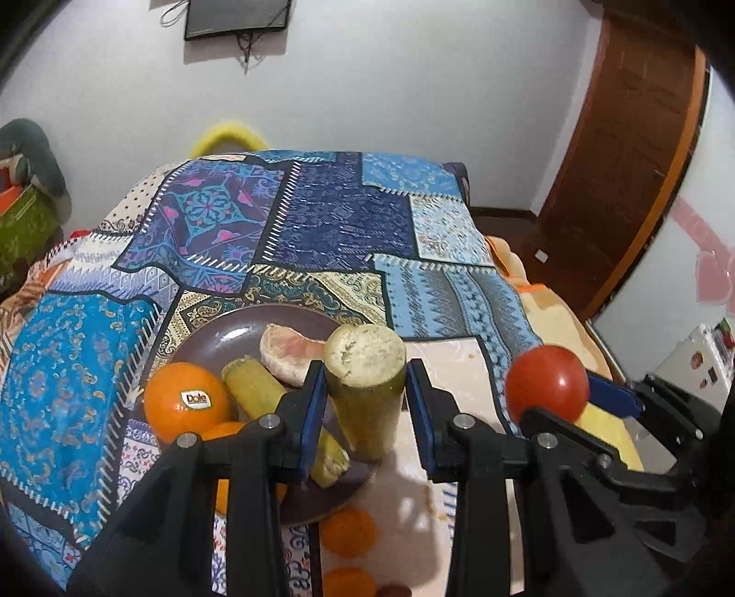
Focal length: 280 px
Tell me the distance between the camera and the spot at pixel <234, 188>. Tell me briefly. Around 389 mm.
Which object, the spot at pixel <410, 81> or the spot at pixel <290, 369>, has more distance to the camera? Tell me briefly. The spot at pixel <410, 81> is farther.
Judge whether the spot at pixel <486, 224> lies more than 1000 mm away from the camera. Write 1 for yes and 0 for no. 1
